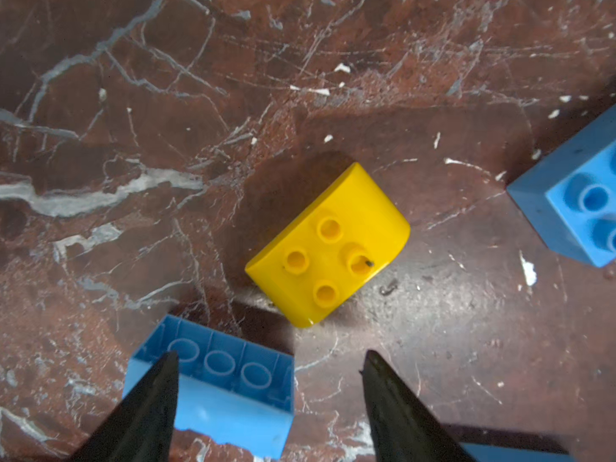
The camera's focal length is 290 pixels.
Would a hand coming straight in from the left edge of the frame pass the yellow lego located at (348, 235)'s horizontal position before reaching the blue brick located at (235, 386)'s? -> no
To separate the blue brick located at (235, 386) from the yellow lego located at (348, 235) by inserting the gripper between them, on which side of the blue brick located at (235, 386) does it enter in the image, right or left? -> right
